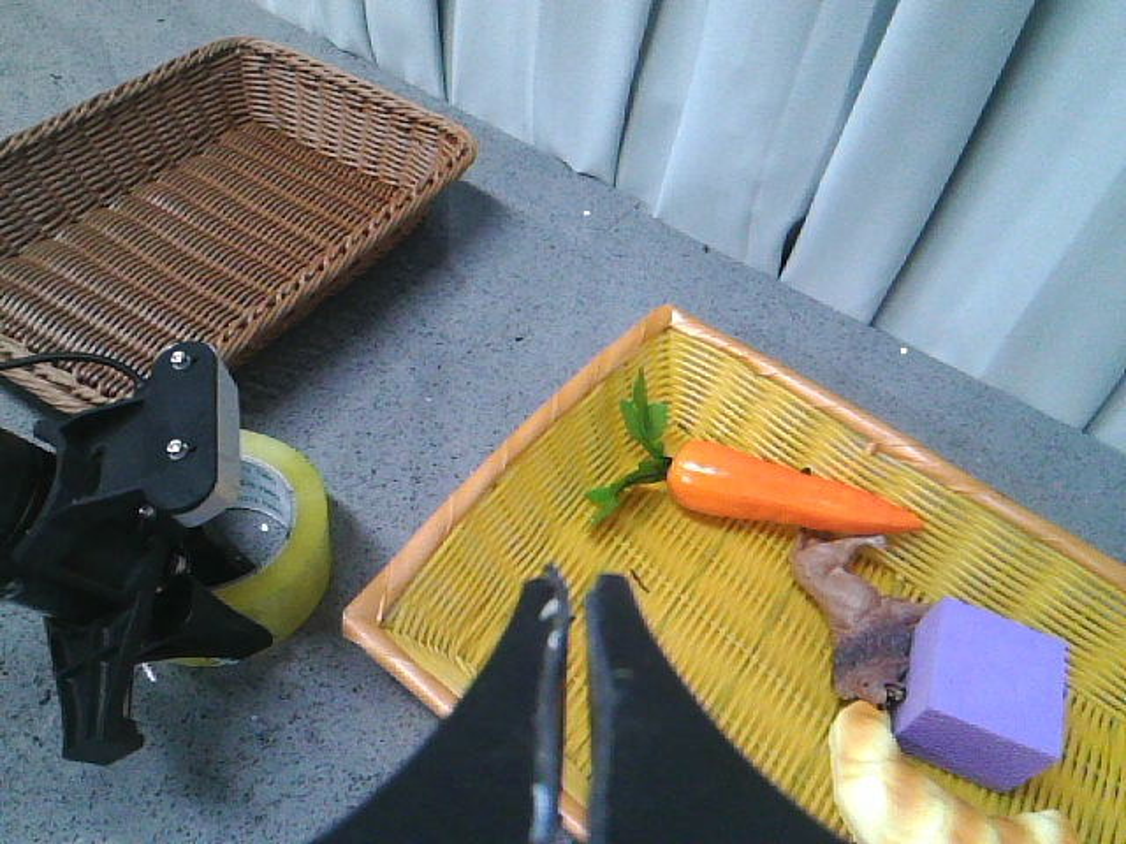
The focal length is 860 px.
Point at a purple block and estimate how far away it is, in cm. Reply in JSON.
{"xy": [979, 713], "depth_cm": 39.0}
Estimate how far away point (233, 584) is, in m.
0.390
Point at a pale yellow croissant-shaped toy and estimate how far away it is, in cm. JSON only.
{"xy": [889, 800], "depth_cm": 38.3}
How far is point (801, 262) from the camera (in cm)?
65.5
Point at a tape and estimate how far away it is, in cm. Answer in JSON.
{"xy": [284, 502], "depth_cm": 43.8}
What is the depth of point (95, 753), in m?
0.310
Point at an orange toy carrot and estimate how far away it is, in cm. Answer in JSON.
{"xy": [713, 479], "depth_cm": 48.2}
